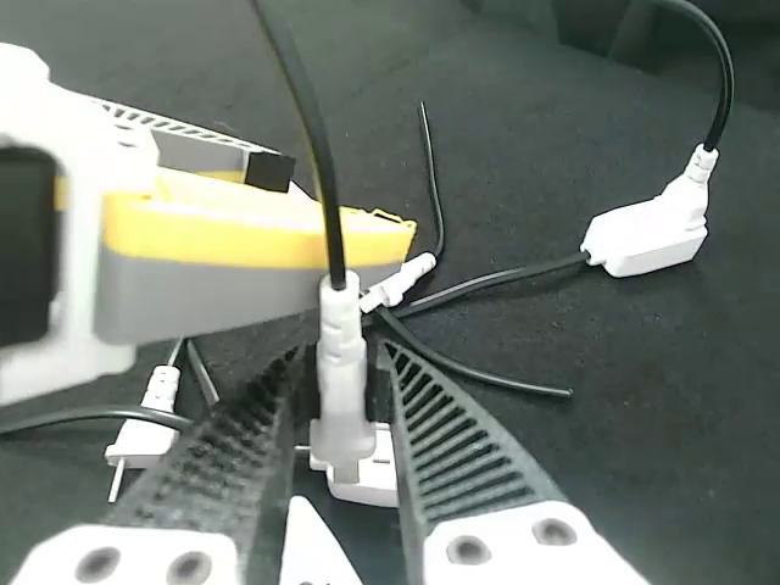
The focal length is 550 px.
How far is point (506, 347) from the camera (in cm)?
24.0
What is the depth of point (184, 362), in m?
0.235
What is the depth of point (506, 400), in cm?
22.4
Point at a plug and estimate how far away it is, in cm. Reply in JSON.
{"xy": [640, 238], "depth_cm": 25.6}
